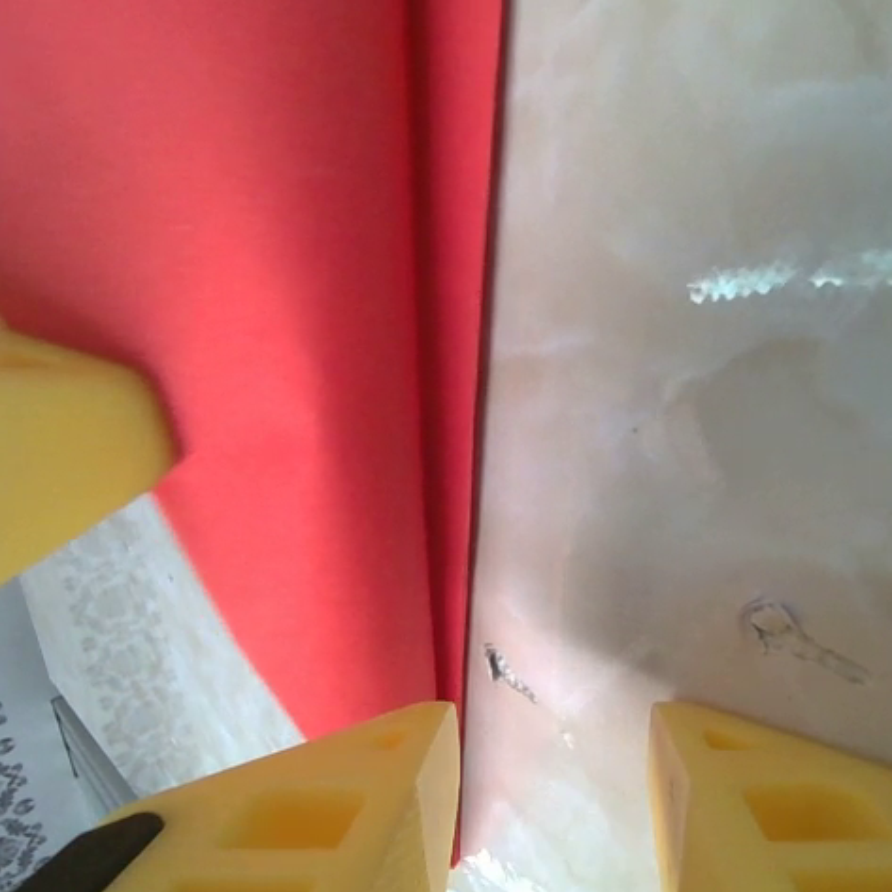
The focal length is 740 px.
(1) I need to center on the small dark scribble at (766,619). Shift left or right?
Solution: right
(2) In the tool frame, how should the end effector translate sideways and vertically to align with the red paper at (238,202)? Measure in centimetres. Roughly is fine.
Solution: 4 left and 6 up
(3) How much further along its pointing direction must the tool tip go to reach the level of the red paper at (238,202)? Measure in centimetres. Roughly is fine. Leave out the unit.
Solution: 2
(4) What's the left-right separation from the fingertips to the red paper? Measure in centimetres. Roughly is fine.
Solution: 4 left
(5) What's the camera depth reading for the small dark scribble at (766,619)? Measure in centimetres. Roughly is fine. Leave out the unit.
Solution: 8
